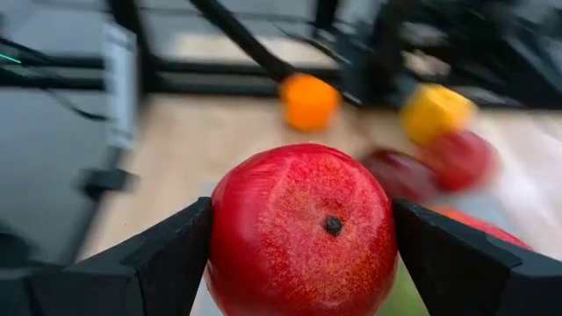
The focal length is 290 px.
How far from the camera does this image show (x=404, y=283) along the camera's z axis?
0.229m

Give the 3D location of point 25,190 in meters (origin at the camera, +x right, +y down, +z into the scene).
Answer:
(-0.295, 0.036, 0.330)

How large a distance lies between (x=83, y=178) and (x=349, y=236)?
359 mm

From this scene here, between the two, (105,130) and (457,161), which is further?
(105,130)

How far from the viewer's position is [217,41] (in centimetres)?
54.9

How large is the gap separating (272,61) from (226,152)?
14.7cm

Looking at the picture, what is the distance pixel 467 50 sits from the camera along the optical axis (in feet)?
0.725

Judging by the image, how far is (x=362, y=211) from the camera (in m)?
0.095

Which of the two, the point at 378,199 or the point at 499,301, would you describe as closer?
the point at 499,301

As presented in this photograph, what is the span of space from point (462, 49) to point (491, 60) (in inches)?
0.85

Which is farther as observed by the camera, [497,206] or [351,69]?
[351,69]

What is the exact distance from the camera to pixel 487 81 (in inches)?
8.67

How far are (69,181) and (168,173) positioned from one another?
0.115 meters

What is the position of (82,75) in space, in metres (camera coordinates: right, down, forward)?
(-0.319, -0.135, 0.460)

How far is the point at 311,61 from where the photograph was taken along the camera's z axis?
52.8 cm

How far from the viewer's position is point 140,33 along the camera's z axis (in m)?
0.376

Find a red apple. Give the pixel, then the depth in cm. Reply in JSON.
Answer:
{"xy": [304, 232], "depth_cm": 8.8}

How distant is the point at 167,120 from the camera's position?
1.363ft
